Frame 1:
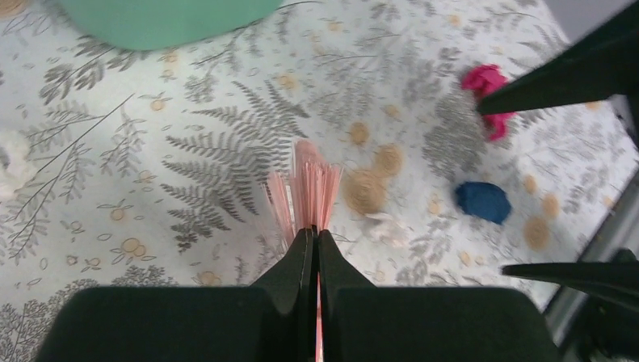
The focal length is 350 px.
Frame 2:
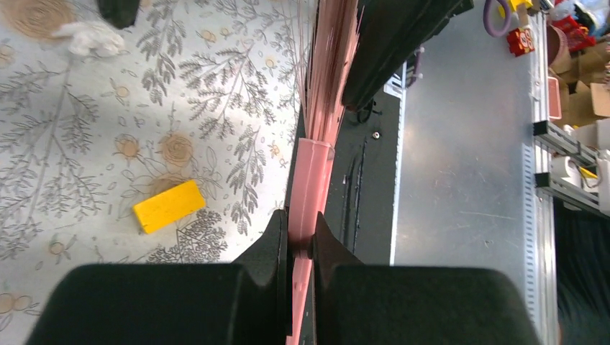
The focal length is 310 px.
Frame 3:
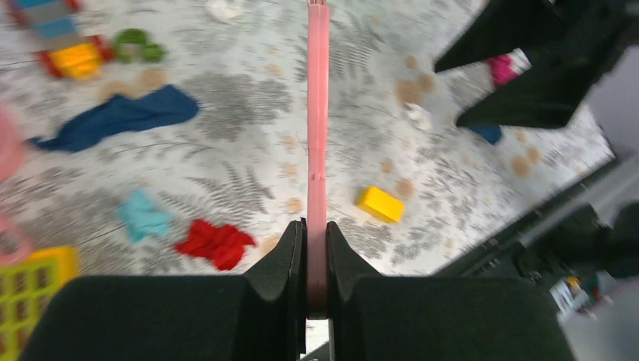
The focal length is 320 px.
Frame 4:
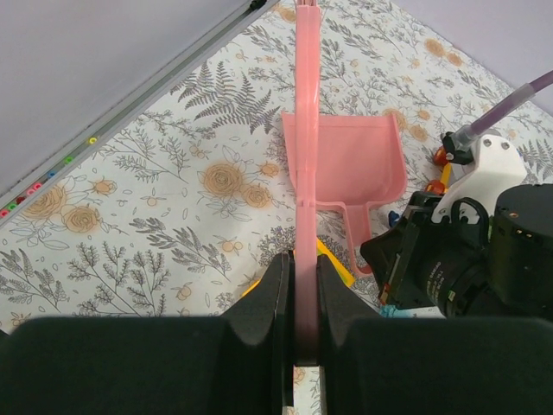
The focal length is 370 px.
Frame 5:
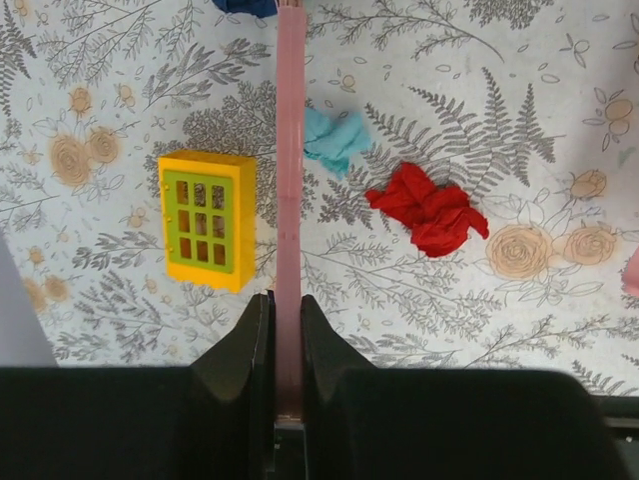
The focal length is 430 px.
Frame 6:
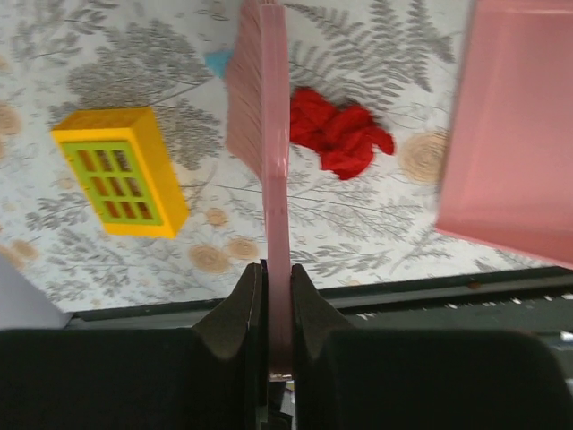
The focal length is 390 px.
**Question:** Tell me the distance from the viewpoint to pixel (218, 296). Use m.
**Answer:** 0.399 m.

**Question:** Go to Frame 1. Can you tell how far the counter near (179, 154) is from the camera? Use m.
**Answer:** 0.272 m.

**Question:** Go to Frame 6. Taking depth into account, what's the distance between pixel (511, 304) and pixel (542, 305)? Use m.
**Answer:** 0.022 m.

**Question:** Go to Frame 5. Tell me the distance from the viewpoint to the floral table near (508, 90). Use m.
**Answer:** 0.263 m.

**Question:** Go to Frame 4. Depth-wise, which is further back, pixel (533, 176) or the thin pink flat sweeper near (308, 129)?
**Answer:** Pixel (533, 176).

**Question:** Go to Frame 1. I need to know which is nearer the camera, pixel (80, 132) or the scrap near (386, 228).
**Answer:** Pixel (80, 132).

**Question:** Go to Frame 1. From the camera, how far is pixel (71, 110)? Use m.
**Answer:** 0.251 m.

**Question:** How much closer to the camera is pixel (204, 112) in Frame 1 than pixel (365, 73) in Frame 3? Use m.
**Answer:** 0.171 m.

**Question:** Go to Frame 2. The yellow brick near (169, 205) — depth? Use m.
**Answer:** 0.246 m.

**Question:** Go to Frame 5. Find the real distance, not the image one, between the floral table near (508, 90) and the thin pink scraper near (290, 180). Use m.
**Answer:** 0.199 m.

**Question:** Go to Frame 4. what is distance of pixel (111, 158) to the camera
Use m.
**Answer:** 0.403 m.

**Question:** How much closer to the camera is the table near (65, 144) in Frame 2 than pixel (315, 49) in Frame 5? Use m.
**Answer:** 0.045 m.

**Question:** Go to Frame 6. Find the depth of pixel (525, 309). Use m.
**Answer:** 0.320 m.

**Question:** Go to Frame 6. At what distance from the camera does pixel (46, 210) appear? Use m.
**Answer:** 0.369 m.

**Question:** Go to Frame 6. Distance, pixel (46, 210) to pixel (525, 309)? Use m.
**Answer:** 0.444 m.

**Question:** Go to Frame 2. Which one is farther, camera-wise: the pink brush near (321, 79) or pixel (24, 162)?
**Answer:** Pixel (24, 162).

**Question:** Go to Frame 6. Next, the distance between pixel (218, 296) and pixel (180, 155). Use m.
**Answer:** 0.168 m.

